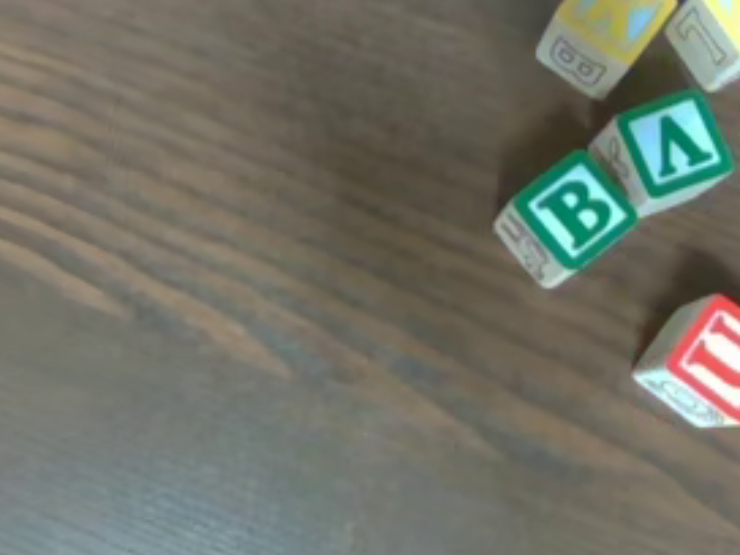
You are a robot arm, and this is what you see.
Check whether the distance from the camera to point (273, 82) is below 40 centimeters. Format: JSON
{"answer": true}
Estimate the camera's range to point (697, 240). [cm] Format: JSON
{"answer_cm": 32}
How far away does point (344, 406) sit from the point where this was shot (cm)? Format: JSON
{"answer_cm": 30}
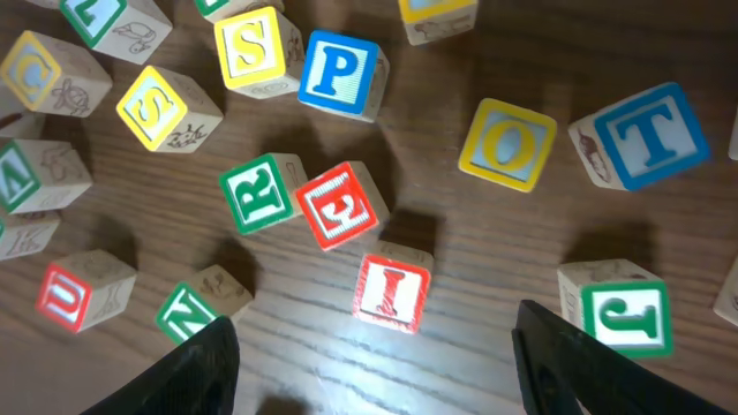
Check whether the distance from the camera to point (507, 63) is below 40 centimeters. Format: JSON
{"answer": true}
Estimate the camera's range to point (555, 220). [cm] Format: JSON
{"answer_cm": 17}
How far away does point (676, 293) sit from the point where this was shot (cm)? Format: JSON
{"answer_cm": 16}
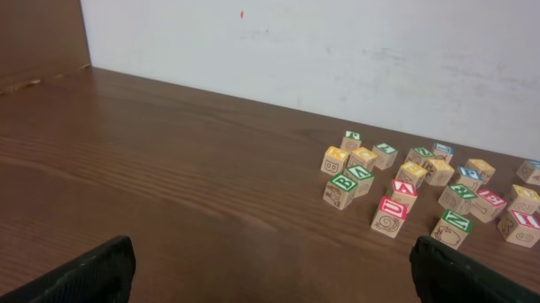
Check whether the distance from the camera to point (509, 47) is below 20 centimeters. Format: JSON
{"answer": false}
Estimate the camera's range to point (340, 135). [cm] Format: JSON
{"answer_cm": 54}
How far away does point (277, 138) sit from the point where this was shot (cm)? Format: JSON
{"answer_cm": 50}
